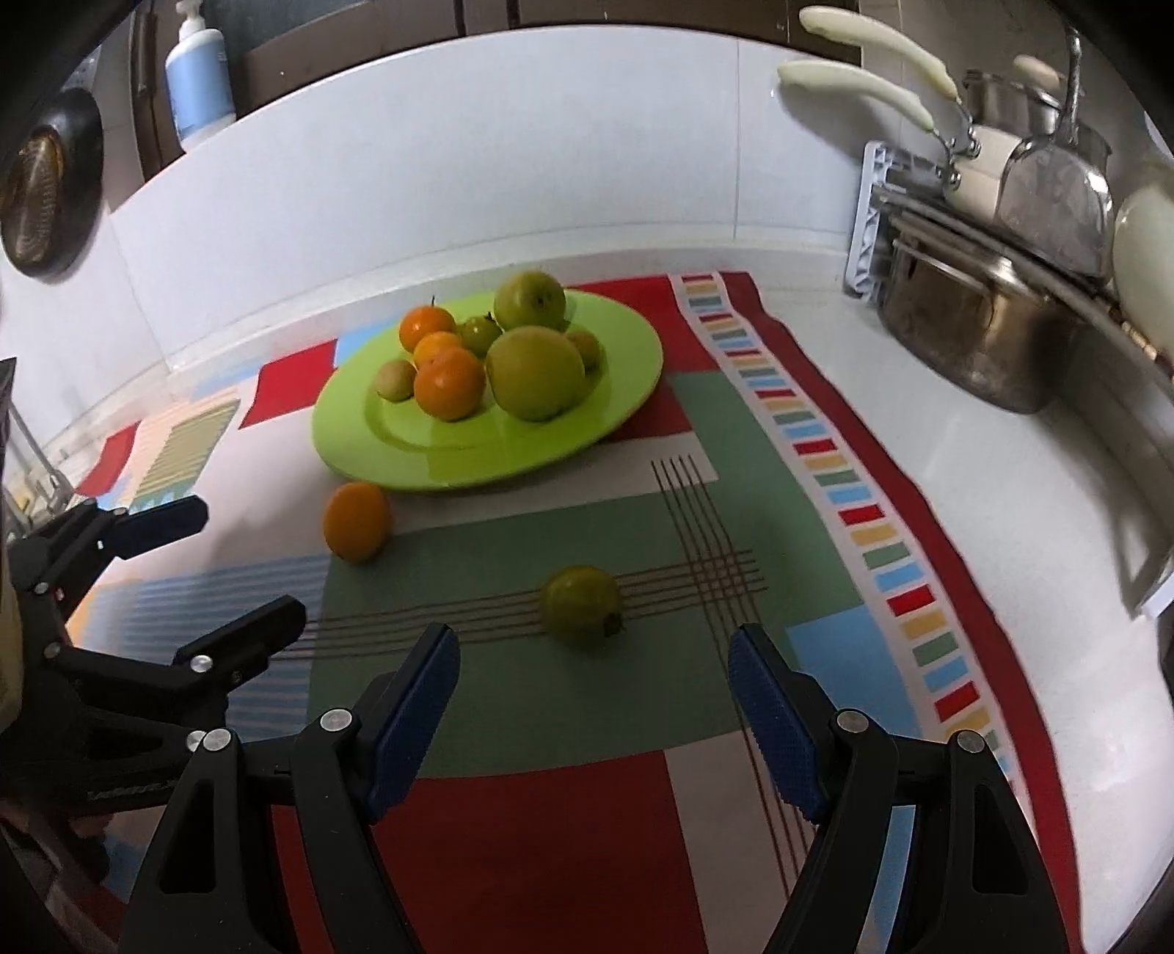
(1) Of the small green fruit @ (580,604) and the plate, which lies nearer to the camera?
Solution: the small green fruit
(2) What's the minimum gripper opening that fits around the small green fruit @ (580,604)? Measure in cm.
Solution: roughly 2.8cm
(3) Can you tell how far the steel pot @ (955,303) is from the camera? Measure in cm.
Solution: roughly 22.7cm
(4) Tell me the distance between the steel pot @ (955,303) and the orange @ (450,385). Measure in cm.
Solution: roughly 35.0cm
